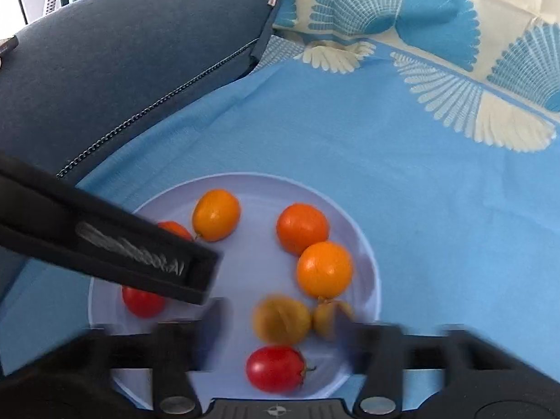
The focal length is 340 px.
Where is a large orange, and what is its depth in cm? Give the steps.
Location: (303, 226)
Opposite edges: (278, 239), (323, 214)
Size in pixels = √((323 − 278)² + (239 − 214)²) = 51 px
Physical size ≈ 3.6 cm
Depth = focal length × physical size ÷ size in pixels = 340 × 3.6 ÷ 51 = 24.0 cm
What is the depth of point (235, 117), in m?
0.363
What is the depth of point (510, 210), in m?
0.272
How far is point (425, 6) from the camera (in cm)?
37.0
